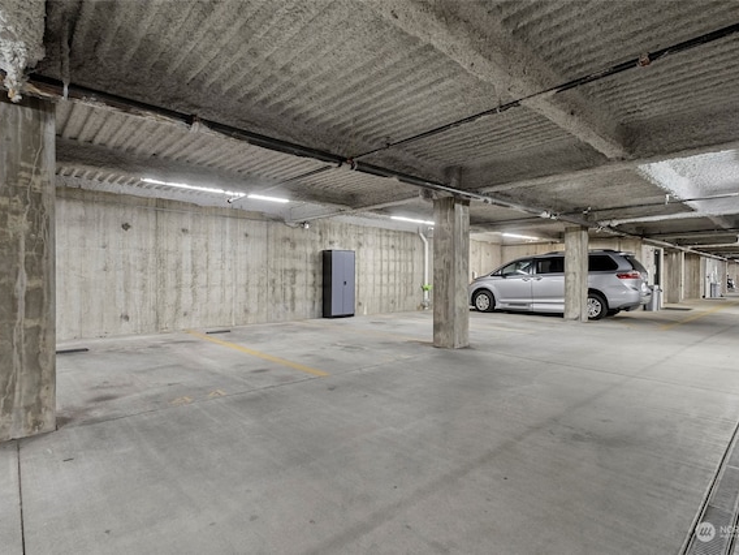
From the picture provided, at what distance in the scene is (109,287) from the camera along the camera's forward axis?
21.6 ft

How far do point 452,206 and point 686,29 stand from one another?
11.8ft

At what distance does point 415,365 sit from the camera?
4.58 m

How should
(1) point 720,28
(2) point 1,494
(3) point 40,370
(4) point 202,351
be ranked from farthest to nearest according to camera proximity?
(4) point 202,351
(3) point 40,370
(1) point 720,28
(2) point 1,494

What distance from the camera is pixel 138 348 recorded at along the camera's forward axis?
562cm

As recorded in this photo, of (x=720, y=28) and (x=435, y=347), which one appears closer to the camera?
(x=720, y=28)

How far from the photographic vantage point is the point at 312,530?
1.62 meters

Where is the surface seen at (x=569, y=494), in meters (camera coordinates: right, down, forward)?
(1.00, 1.08, 1.89)

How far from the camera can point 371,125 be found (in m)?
3.92

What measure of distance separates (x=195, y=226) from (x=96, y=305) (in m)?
2.17

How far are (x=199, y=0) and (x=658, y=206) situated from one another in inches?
346

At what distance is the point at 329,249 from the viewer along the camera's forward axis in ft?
31.9

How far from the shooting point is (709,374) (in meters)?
4.11

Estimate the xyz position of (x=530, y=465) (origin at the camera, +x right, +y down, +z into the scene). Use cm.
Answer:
(92, 108, 218)

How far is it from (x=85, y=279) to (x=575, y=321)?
32.6ft

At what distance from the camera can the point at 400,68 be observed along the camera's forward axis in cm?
283

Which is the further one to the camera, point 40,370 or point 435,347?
point 435,347

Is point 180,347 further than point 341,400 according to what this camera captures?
Yes

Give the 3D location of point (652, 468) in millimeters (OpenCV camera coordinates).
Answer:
(1609, 1083, 2145)

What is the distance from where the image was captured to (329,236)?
32.4 feet

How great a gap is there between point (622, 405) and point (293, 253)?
7.34 meters

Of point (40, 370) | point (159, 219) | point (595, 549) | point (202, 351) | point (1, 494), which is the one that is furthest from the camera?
point (159, 219)

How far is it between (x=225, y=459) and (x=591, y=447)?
226 cm
